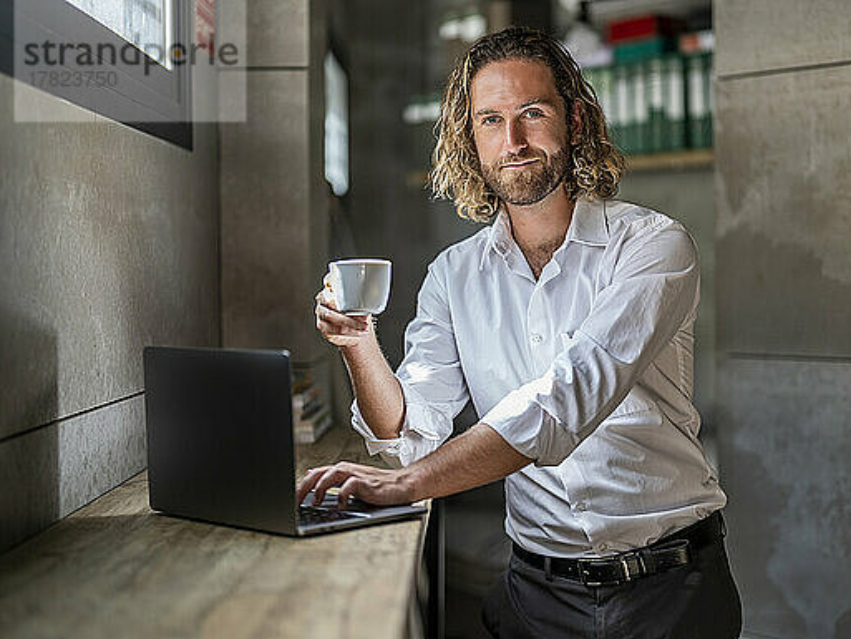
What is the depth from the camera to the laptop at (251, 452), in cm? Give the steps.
Opposite edges: (149, 494), (427, 503)
Physical size across the line of sight: about 33.9 cm
Size in the image = sqrt((427 - 149)^2 + (503 - 494)^2) = 278 px
Focal length: about 1020 px
Depth = focal length * physical size / size in the image = 1020 * 33.9 / 278 = 124.4 cm
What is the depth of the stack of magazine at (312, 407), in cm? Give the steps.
Opposite edges: (306, 368), (310, 445)
Physical size across the line of sight: about 15.6 cm
Size in the image = sqrt((310 - 306)^2 + (445 - 368)^2) = 77 px
Depth = focal length * physical size / size in the image = 1020 * 15.6 / 77 = 206.6 cm
